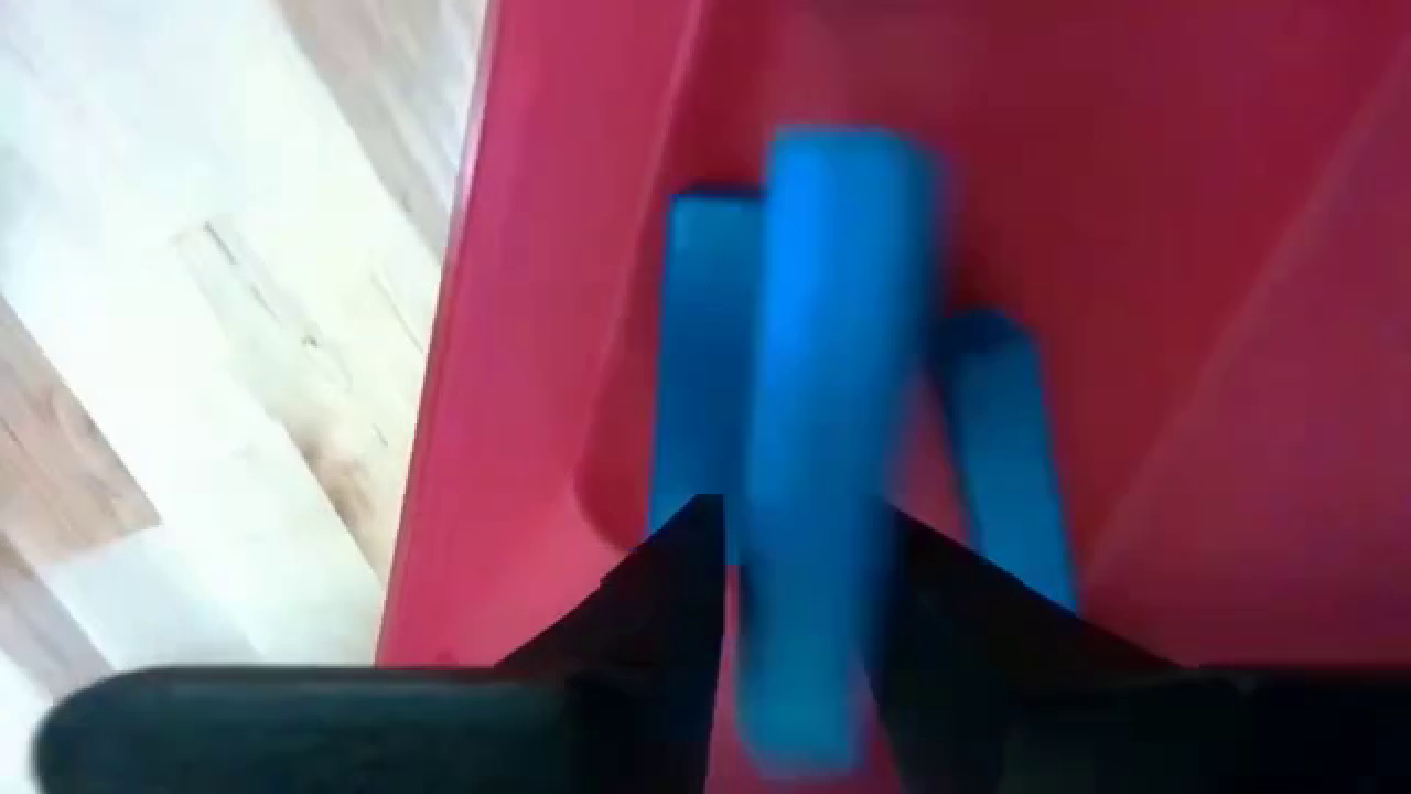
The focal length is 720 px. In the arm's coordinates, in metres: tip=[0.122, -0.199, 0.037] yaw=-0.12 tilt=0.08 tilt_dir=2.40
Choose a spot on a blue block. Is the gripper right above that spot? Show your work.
Blue block: at (821, 420)
Spot straight below the gripper: (778, 528)
Gap right in the picture ≈ 0.004 m
Gap up in the picture ≈ 0.026 m
Picture right, in the arm's axes = (cos(yaw), sin(yaw)) = (cos(-0.12), sin(-0.12)) = (0.993, -0.120)
Picture up, in the arm's axes = (-sin(yaw), cos(yaw)) = (0.120, 0.993)
Move = gap right × picture right + gap up × picture up = 0.004 × (0.993, -0.120) + 0.026 × (0.120, 0.993) = (0.007, 0.025) m
Target = tip + move = (0.122, -0.199) + (0.007, 0.025) = (0.129, -0.174) m
Distance to move = √(0.007² + 0.025²) = 0.026 m
Lined up (within 0.02 m)? 0.026 ≥ 0.02, so no
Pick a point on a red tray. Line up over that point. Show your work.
Red tray: at (1235, 199)
Spot straight below the gripper: (778, 528)
Gap right in the picture ≈ 0.079 m
Gap up in the picture ≈ 0.048 m
Picture right, in the arm's axes = (cos(yaw), sin(yaw)) = (cos(-0.12), sin(-0.12)) = (0.993, -0.120)
Picture up, in the arm's axes = (-sin(yaw), cos(yaw)) = (0.120, 0.993)
Move = gap right × picture right + gap up × picture up = 0.079 × (0.993, -0.120) + 0.048 × (0.120, 0.993) = (0.084, 0.038) m
Target = tip + move = (0.122, -0.199) + (0.084, 0.038) = (0.206, -0.161) m
Distance to move = √(0.084² + 0.038²) = 0.092 m
Already lined up (within 0.02 m)? 0.092 ≥ 0.02, so no
